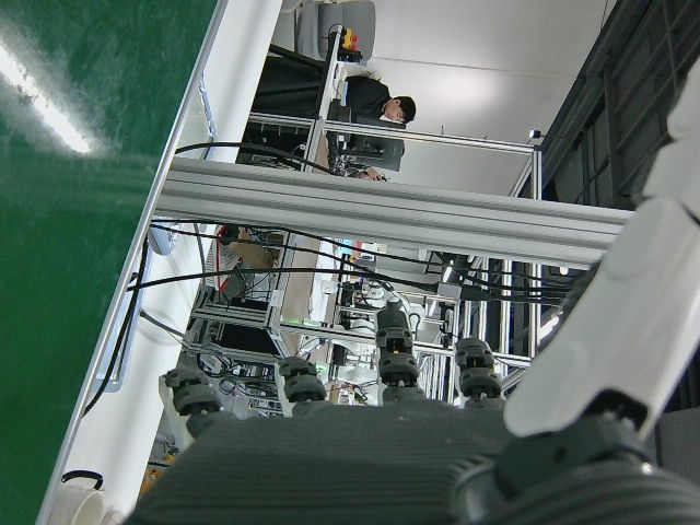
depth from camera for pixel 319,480 85 millimetres
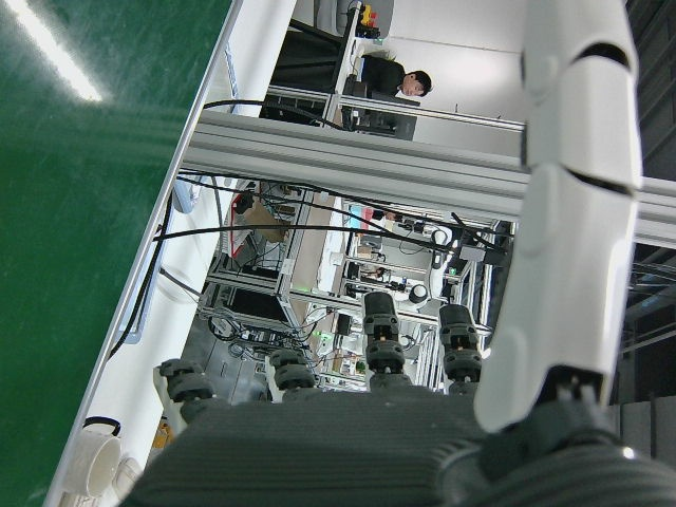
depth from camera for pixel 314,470 83 millimetres
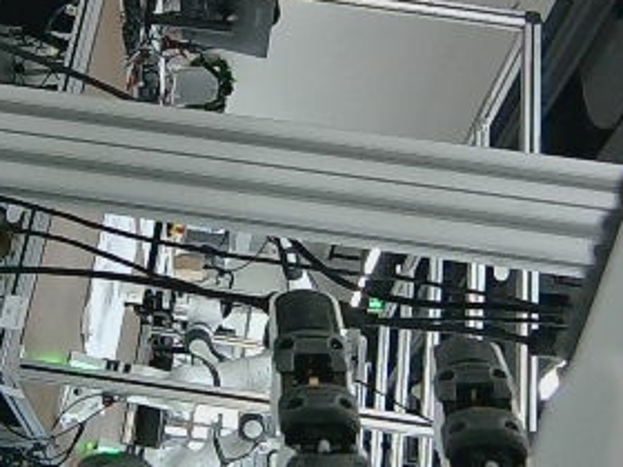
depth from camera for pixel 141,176 556 millimetres
